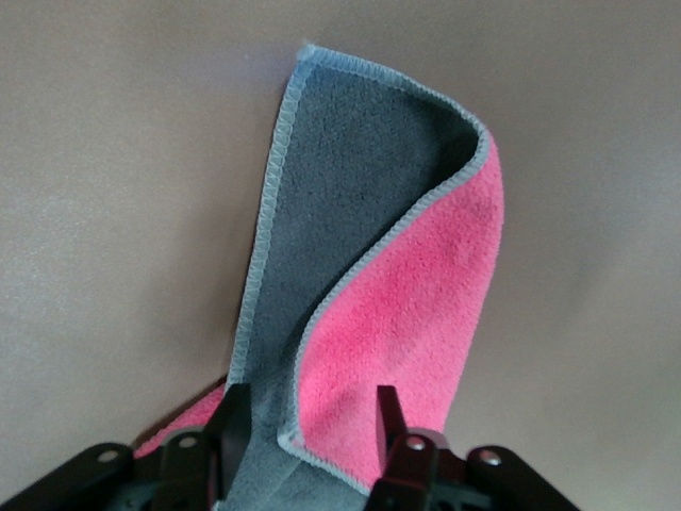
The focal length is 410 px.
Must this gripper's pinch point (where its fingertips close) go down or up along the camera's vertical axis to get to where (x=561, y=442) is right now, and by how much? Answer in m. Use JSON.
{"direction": "down", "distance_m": 0.057}

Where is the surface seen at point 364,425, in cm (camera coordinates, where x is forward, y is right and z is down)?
(19.0, 1.0, 7.8)

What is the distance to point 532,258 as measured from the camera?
0.208 metres

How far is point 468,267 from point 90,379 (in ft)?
0.530

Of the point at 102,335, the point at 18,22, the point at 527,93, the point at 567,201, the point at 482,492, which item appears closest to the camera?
the point at 482,492

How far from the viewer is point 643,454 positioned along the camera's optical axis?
287 millimetres

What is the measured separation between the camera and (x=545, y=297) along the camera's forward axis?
0.716 ft

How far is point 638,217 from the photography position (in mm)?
221

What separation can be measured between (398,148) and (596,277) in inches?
5.56

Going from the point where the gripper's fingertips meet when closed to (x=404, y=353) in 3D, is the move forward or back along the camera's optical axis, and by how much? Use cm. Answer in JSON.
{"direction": "forward", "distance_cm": 2.1}

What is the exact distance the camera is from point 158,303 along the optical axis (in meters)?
0.161

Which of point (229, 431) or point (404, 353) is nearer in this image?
point (229, 431)

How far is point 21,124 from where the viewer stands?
13.2 centimetres

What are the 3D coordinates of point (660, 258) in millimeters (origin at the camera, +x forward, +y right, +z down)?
(235, 183, 1)

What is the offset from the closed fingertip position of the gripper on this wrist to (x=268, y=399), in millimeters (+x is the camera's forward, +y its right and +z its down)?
(6, -20, -1)

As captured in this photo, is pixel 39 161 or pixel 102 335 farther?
pixel 102 335

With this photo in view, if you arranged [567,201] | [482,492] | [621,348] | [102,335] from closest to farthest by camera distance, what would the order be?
[482,492]
[102,335]
[567,201]
[621,348]

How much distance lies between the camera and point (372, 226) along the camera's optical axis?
17.5 centimetres

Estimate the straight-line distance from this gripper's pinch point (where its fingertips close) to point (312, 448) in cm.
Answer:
2.5

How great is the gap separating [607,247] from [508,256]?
0.207 ft

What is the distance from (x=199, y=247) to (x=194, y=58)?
0.222ft

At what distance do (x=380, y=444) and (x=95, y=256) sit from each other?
0.122 m

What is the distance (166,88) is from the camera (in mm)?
141

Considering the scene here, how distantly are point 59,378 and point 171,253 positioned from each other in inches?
2.58

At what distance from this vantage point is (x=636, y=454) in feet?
0.934

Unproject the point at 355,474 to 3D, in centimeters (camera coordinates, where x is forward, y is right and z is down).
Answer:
(19.5, 0.6, 10.3)

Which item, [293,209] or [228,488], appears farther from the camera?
[293,209]
